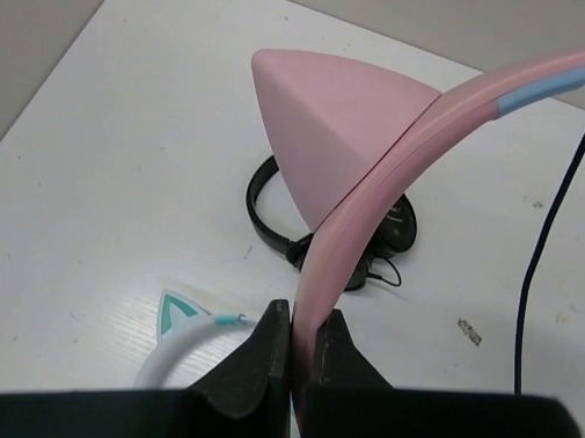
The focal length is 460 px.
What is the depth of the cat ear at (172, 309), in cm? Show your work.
Real size ~ 3.5 cm
Edge pixels: (163, 292), (181, 324)
Size in the image = sqrt((181 - 163)**2 + (324 - 292)**2) = 37 px
Distance from the camera = focal length * real size / size in the image = 460 * 3.5 / 37 = 43.5 cm
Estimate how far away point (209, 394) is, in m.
0.076
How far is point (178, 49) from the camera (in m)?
0.541
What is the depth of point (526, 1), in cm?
44.7
